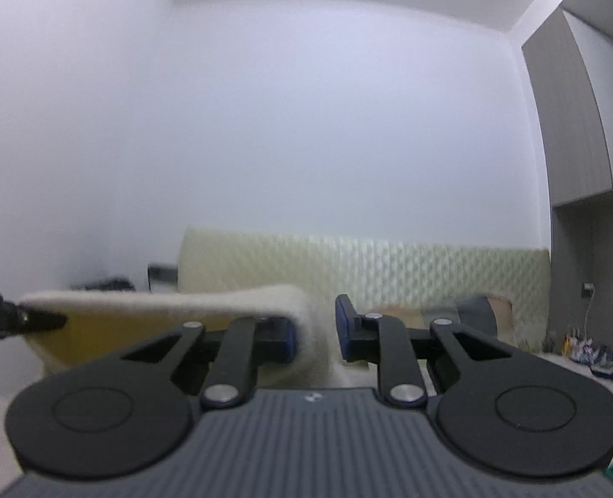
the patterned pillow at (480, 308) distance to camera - 1207mm.
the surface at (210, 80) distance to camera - 1475mm.
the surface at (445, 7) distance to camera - 1330mm.
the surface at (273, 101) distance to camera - 1474mm.
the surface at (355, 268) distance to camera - 1366mm.
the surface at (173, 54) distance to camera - 1464mm.
